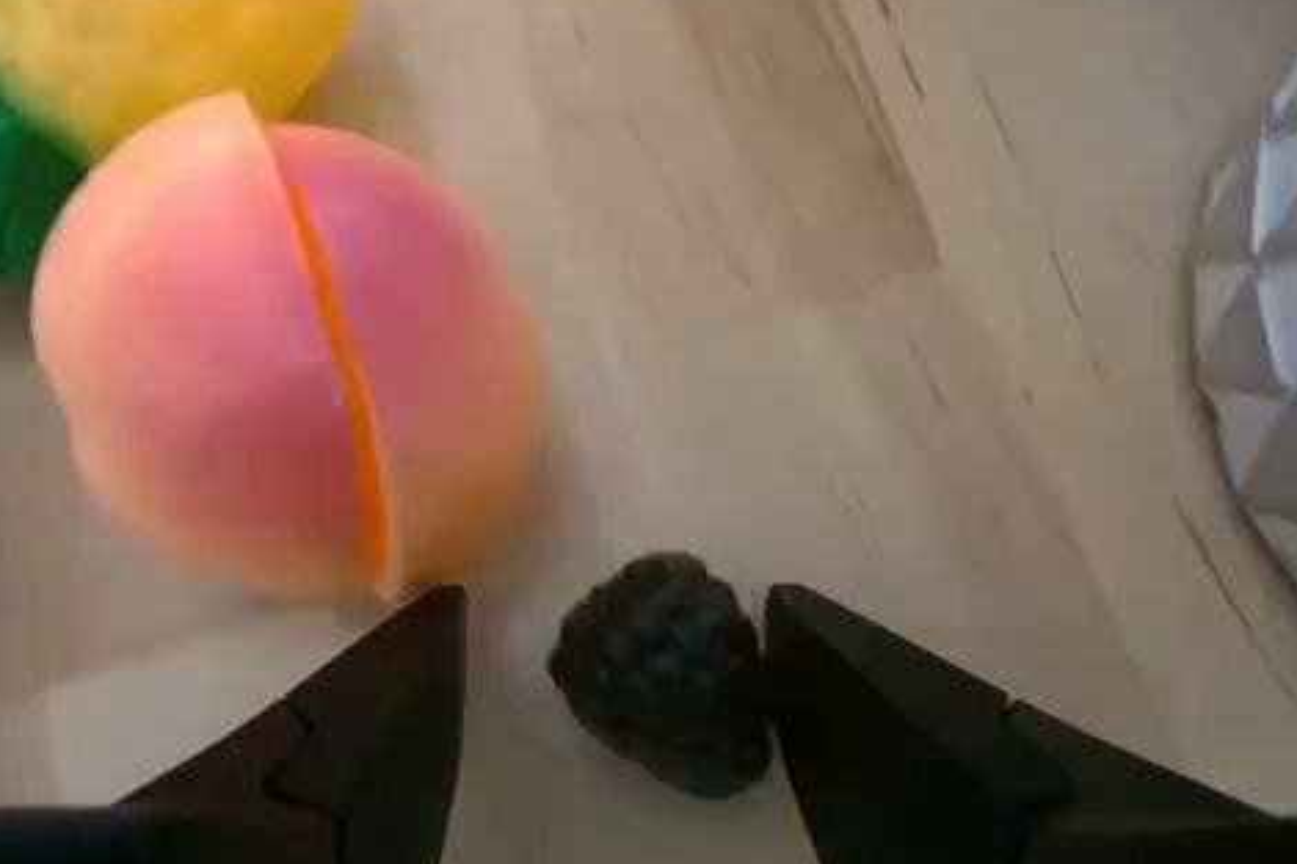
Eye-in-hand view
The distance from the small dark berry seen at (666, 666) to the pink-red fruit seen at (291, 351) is 51 mm.
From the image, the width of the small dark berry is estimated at 21 mm.
